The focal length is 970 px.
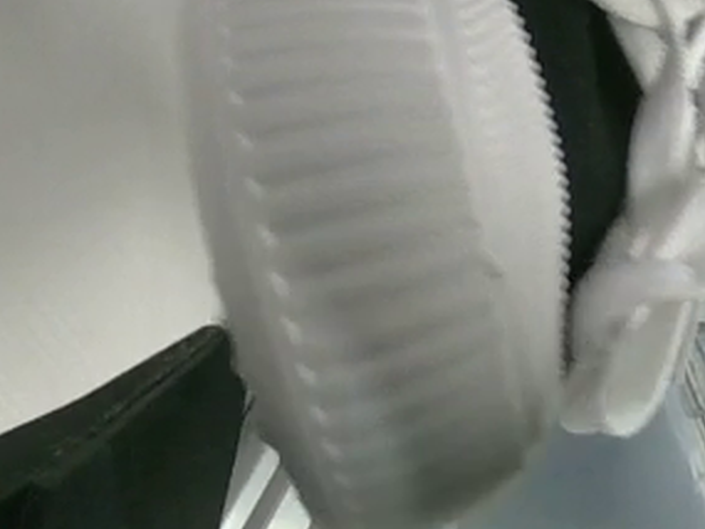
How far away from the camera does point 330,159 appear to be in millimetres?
108

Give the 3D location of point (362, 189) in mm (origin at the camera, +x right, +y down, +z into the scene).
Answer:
(1, -8, 108)

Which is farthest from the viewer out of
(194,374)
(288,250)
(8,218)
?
(8,218)

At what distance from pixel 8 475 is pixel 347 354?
36 mm

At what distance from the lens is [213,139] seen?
0.108 meters

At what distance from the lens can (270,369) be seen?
109 millimetres

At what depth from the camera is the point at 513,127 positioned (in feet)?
0.381

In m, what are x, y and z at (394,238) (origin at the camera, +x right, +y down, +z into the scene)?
(0.005, -0.003, 0.109)

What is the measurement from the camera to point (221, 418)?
5.49 inches

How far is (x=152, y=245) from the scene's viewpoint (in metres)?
0.350

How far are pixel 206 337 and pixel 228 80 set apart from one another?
0.149 ft

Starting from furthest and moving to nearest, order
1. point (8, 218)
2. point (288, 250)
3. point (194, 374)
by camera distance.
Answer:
point (8, 218), point (194, 374), point (288, 250)

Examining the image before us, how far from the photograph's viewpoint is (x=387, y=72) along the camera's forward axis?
0.110 m

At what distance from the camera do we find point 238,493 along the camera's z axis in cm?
36.8

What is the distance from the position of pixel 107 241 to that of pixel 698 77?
0.721 feet

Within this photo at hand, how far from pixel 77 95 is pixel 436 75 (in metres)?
0.245

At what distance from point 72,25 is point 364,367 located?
0.858 ft

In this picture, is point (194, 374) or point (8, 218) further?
point (8, 218)

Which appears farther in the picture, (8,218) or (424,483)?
(8,218)

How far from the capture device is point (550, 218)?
0.120 m

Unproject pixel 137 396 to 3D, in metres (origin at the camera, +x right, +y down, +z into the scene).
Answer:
(-0.024, 0.015, 0.115)

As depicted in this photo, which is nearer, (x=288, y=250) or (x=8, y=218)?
(x=288, y=250)

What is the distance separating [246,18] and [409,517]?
61mm
